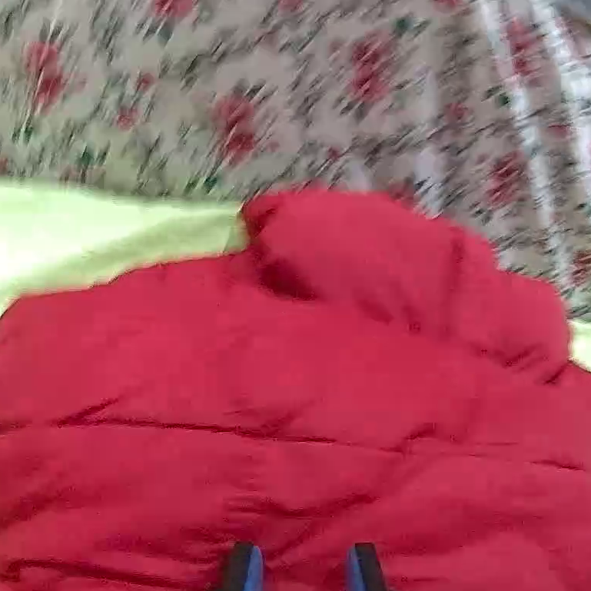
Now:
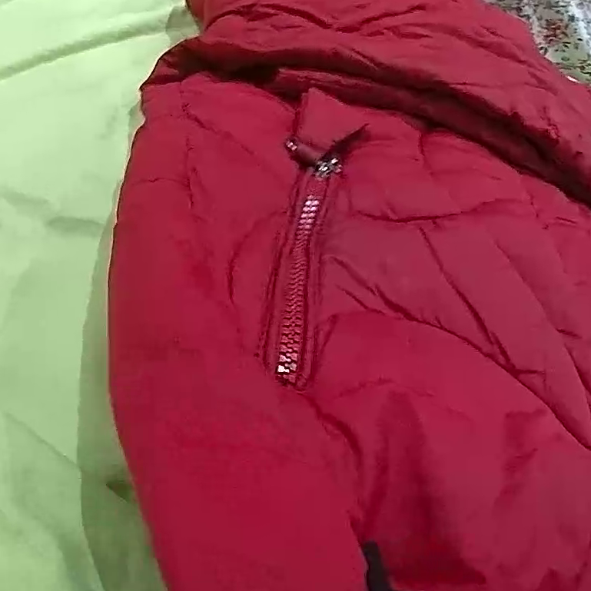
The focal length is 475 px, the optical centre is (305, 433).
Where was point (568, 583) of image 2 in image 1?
out of view
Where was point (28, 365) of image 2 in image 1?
out of view
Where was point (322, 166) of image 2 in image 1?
out of view
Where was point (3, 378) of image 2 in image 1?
out of view
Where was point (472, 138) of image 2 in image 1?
out of view
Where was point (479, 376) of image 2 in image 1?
out of view
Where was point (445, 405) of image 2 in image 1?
out of view
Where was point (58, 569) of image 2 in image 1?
out of view
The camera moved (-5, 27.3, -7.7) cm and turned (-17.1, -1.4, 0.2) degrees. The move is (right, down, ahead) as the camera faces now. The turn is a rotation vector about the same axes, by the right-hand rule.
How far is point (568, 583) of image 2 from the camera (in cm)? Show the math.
Same point in image 1: out of view, so can't triangulate
Depth by eye ≈ 14.6 cm
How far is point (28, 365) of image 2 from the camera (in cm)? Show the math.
Same point in image 1: out of view, so can't triangulate
Depth by eye ≈ 15.4 cm
